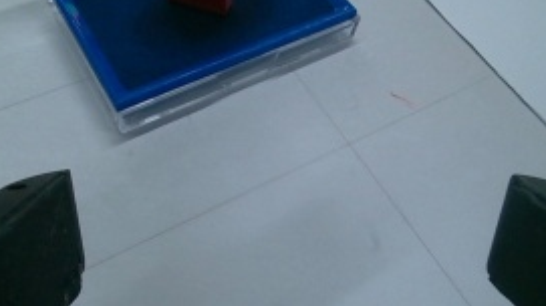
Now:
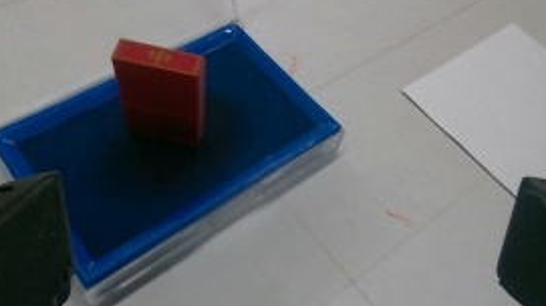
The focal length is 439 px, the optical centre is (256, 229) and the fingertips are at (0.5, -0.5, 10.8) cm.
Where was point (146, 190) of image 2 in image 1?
[176, 43]
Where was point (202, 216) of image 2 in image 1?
[222, 69]
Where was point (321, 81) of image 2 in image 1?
out of view
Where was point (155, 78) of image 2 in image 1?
out of view
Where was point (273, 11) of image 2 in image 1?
out of view
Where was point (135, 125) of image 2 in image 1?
out of view
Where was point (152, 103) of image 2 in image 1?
out of view
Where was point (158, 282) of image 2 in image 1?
[178, 123]
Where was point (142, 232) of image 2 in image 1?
[169, 74]
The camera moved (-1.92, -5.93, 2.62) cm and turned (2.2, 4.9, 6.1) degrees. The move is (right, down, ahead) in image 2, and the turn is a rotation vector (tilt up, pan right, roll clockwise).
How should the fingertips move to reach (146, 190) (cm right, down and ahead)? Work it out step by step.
Same point in image 1: (176, 43)
Lens distortion: small
Without the rotation = (176, 43) rotated by (-2.2, -4.9, -6.1) degrees = (119, 70)
Disparity in y = 70 - 190 = -120 px
Pixels from centre = 70 - 229 = -159 px
Depth = (focal length * move down - pixels from centre * move ahead) / disparity = (439 * (-5.93) - (-159) * 2.62) / (-120) = (-2603.27 - (-416.58)) / (-120) = -2186.69 / (-120) = 18.2 cm
Right of the camera = (x - centre x) * depth / focal length = (146 - 256) * 18.2 / 439 = -4.6 cm
Down from the camera = (y - centre y) * depth / focal length = (190 - 229) * 18.2 / 439 = -1.6 cm
From the fingertips = (right, down, depth) - fingertips = (-4.6, -1.6, 18.2) - (0.5, -0.5, 10.8) = (-5.1, -1.1, 7.4) cm
Would the fingertips close on that exact spot? no
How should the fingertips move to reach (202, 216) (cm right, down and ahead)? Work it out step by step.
Same point in image 1: (222, 69)
Lens distortion: small
Without the rotation = (222, 69) rotated by (-2.2, -4.9, -6.1) degrees = (169, 93)
Disparity in y = 93 - 216 = -123 px
Pixels from centre = 93 - 229 = -136 px
Depth = (focal length * move down - pixels from centre * move ahead) / disparity = (439 * (-5.93) - (-136) * 2.62) / (-123) = (-2603.27 - (-356.32)) / (-123) = -2246.95 / (-123) = 18.3 cm
Right of the camera = (x - centre x) * depth / focal length = (202 - 256) * 18.3 / 439 = -2.3 cm
Down from the camera = (y - centre y) * depth / focal length = (216 - 229) * 18.3 / 439 = -0.5 cm
From the fingertips = (right, down, depth) - fingertips = (-2.3, -0.5, 18.3) - (0.5, -0.5, 10.8) = (-2.8, 0.0, 7.5) cm
Would the fingertips close on that exact spot? no
